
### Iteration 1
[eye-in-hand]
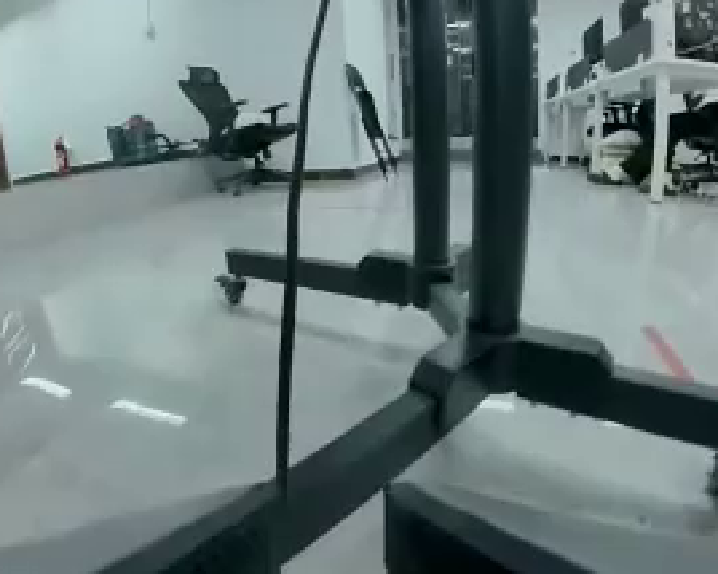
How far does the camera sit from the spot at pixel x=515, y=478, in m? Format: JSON {"result_m": 0.361}

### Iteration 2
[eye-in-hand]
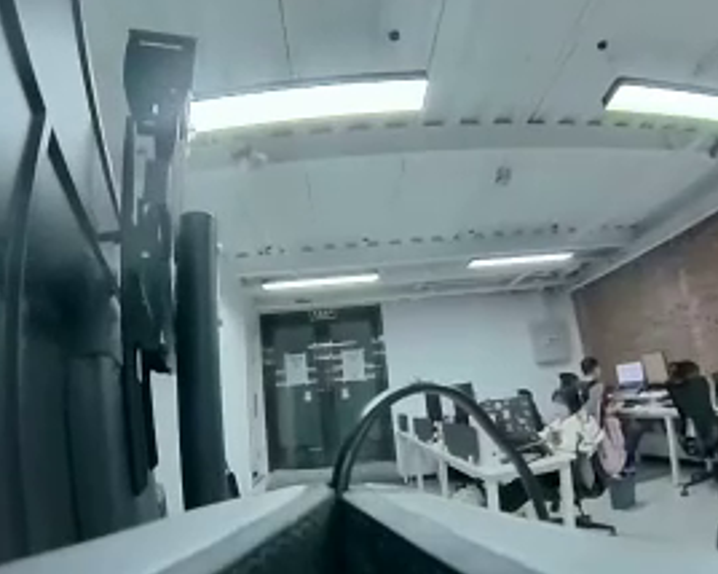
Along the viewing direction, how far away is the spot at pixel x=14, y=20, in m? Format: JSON {"result_m": 0.139}
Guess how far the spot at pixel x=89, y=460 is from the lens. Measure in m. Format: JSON {"result_m": 0.259}
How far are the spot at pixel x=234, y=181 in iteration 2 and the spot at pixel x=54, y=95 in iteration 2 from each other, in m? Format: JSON {"result_m": 2.800}

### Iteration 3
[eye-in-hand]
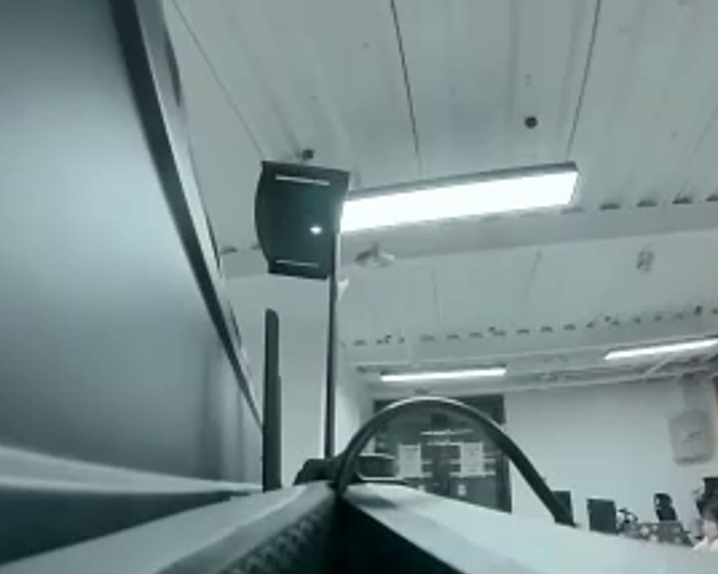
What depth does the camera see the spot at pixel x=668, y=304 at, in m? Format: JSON {"result_m": 3.431}
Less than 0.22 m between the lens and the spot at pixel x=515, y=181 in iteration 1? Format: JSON {"result": false}

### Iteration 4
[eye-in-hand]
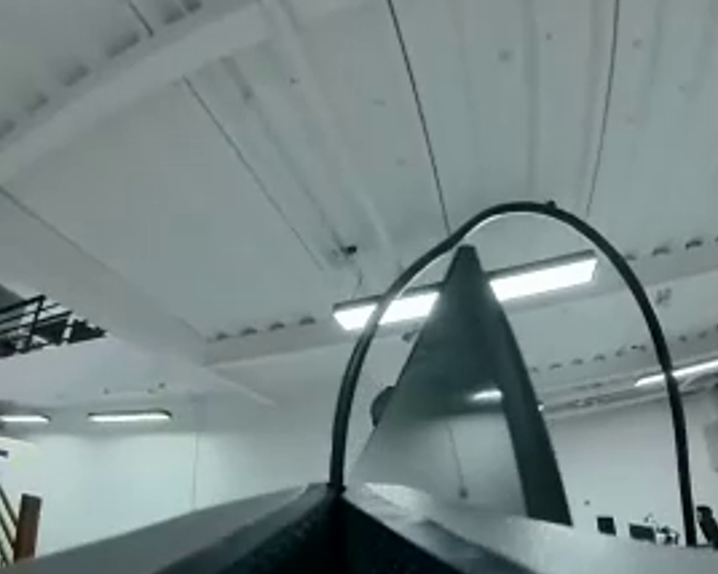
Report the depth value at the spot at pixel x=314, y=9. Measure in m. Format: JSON {"result_m": 0.893}
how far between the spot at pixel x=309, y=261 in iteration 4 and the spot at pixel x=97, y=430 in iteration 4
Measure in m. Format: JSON {"result_m": 4.321}
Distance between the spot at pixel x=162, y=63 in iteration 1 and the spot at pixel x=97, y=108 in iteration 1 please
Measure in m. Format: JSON {"result_m": 1.001}
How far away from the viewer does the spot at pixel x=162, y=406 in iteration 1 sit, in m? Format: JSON {"result_m": 0.496}
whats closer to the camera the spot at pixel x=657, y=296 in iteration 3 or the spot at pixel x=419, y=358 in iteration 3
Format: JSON {"result": "spot at pixel x=657, y=296 in iteration 3"}
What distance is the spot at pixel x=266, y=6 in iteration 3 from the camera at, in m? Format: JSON {"result_m": 1.209}
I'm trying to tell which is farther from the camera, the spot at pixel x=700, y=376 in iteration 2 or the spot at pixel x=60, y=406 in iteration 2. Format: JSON {"result": "spot at pixel x=700, y=376 in iteration 2"}
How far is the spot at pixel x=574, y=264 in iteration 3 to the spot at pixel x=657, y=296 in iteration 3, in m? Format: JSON {"result_m": 1.274}
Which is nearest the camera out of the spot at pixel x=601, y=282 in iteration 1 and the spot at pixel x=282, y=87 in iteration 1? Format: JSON {"result": "spot at pixel x=601, y=282 in iteration 1"}
